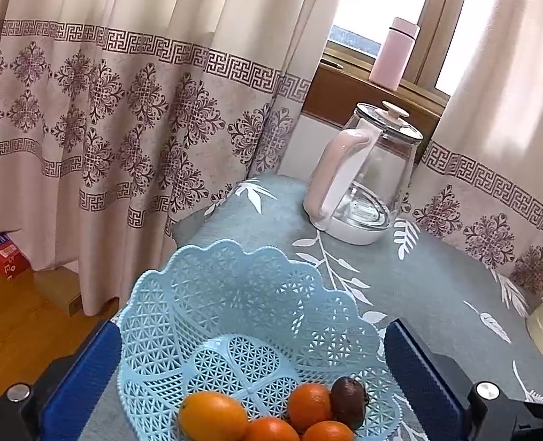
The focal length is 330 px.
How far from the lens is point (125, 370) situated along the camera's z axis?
159 mm

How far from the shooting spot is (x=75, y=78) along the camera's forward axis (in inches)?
27.98

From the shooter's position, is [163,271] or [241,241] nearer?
[163,271]

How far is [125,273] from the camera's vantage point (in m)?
0.846

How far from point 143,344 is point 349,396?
0.488 ft

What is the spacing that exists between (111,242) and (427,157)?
82.1 centimetres

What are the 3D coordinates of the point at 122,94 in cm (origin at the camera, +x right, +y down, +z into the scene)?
(-32.8, -28.4, 64.5)

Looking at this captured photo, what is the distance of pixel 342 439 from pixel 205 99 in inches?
24.70

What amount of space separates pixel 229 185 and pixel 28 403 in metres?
0.655

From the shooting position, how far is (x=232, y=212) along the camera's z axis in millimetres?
424

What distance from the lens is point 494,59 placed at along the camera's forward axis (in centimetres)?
46.1

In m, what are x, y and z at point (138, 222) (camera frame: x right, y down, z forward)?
(-0.328, 0.003, 0.770)

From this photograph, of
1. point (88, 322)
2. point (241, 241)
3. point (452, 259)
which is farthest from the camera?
point (88, 322)

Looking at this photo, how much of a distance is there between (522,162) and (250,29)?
2.045ft

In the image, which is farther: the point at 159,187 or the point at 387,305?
the point at 159,187

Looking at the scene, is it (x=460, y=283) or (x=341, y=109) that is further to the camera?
(x=341, y=109)

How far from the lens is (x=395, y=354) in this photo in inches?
4.08

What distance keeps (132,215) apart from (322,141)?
484mm

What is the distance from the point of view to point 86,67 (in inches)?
27.90

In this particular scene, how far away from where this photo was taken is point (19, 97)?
0.763 meters

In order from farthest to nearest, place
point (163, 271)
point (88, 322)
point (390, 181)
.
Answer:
point (88, 322), point (390, 181), point (163, 271)

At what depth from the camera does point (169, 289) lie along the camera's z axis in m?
0.225

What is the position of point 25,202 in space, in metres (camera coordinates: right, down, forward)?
(-0.842, -0.071, 0.902)
